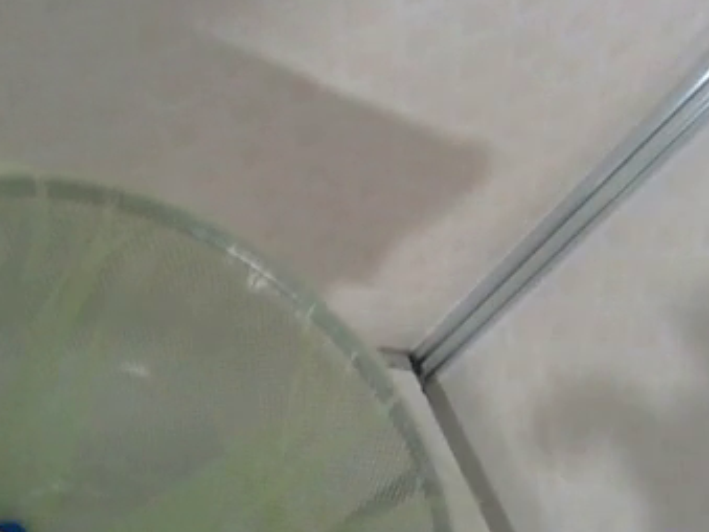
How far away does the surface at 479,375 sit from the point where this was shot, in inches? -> 38.0 inches
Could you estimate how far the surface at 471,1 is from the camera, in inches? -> 24.6 inches
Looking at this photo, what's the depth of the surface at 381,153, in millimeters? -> 719 millimeters
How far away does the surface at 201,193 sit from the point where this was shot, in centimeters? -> 67.5 centimeters
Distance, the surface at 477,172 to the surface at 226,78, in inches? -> 11.3 inches
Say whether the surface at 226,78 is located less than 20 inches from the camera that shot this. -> No
